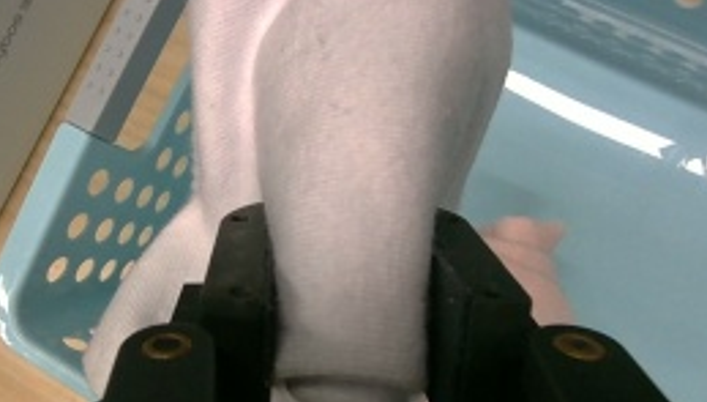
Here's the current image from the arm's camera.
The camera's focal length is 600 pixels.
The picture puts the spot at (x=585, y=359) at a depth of 2.7 inches.
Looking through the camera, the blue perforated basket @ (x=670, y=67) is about 9.3 inches away.
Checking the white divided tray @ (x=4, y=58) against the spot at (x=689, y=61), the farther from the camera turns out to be the spot at (x=689, y=61).
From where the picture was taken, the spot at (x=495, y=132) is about 9.4 inches away.
